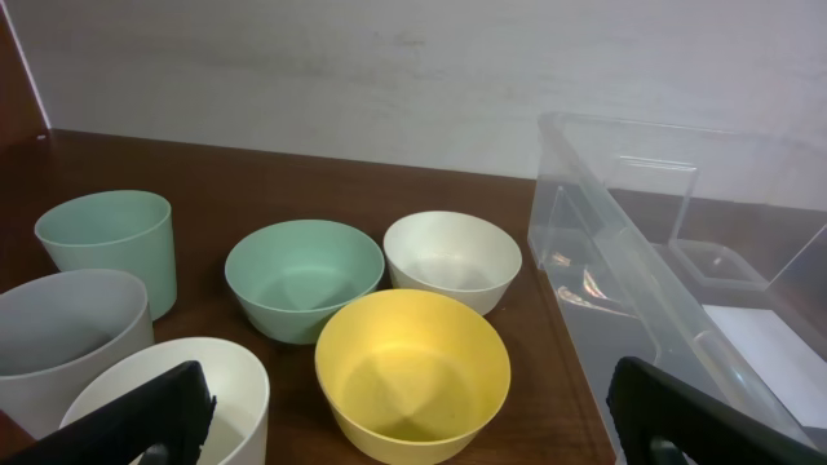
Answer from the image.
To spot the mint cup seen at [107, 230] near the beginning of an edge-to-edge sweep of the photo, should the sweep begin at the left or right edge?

left

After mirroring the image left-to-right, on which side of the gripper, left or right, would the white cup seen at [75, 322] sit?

right

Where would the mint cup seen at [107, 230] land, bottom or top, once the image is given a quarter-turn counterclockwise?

bottom

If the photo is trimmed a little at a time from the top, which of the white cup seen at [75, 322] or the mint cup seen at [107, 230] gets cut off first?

the mint cup

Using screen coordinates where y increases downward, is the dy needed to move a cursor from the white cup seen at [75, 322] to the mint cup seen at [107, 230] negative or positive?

negative

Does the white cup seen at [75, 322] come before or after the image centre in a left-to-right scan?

before

